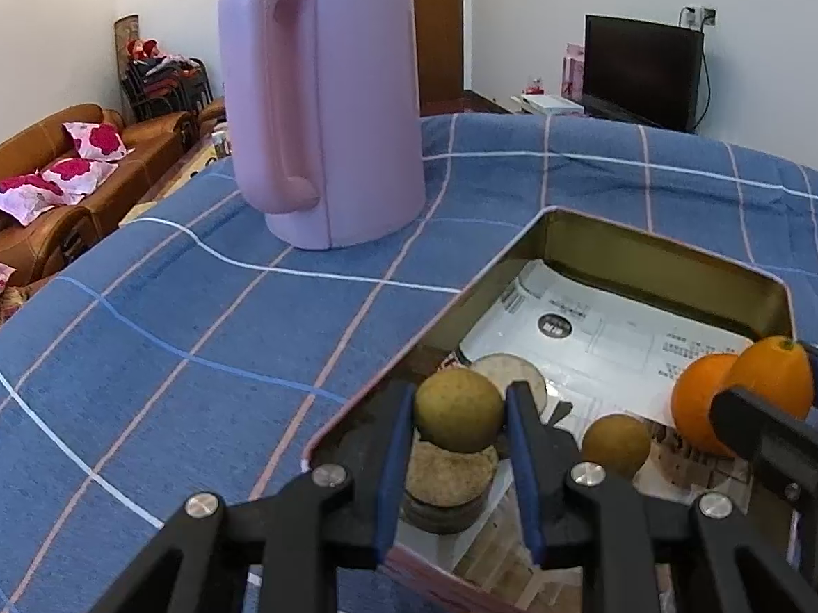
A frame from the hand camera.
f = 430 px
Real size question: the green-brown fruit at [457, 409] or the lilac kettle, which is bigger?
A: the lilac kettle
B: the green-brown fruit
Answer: A
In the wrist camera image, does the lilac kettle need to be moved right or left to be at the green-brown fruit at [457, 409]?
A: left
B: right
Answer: B
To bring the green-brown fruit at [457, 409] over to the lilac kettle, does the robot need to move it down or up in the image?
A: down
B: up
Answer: B
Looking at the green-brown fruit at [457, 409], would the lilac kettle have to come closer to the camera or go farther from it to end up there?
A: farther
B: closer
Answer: B
